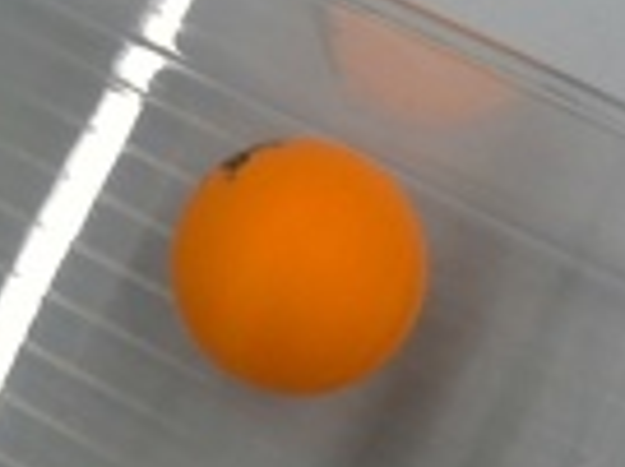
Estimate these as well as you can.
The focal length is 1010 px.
Looking through the camera, the point at (x=391, y=173) is about 191 mm away.
The depth of the point at (x=173, y=168) is 194 mm.
The z-distance from the camera to the point at (x=474, y=228) is 188 mm.
